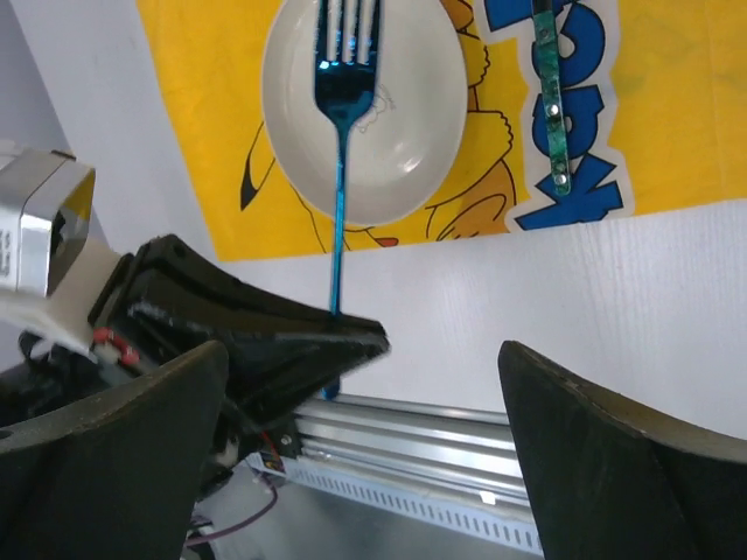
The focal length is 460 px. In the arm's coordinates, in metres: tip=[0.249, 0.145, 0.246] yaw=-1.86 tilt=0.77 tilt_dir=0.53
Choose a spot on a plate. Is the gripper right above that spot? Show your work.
Plate: pixel (405, 140)
Where the gripper would land: (552, 214)
Gap right in the picture ≈ -0.122 m
Gap up in the picture ≈ 0.045 m
Picture right, in the arm's axes = (cos(yaw), sin(yaw)) = (cos(-1.86), sin(-1.86)) = (-0.285, -0.958)
Picture up, in the arm's axes = (-sin(yaw), cos(yaw)) = (0.958, -0.285)
Move = gap right × picture right + gap up × picture up = -0.122 × (-0.285, -0.958) + 0.045 × (0.958, -0.285) = (0.078, 0.104) m
New position = tip + move = (0.249, 0.145) + (0.078, 0.104) = (0.327, 0.249) m
Distance to move = √(0.078² + 0.104²) = 0.130 m
Lined up (within 0.02 m)? 0.130 ≥ 0.02, so no
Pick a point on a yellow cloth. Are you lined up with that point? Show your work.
Yellow cloth: pixel (672, 151)
Where the gripper would land: (552, 214)
Gap right in the picture ≈ 0.065 m
Gap up in the picture ≈ 0.049 m
Picture right, in the arm's axes = (cos(yaw), sin(yaw)) = (cos(-1.86), sin(-1.86)) = (-0.285, -0.958)
Picture up, in the arm's axes = (-sin(yaw), cos(yaw)) = (0.958, -0.285)
Move = gap right × picture right + gap up × picture up = 0.065 × (-0.285, -0.958) + 0.049 × (0.958, -0.285) = (0.028, -0.076) m
New position = tip + move = (0.249, 0.145) + (0.028, -0.076) = (0.277, 0.069) m
Distance to move = √(0.028² + (-0.076)²) = 0.081 m
Lined up (within 0.02 m)? 0.081 ≥ 0.02, so no
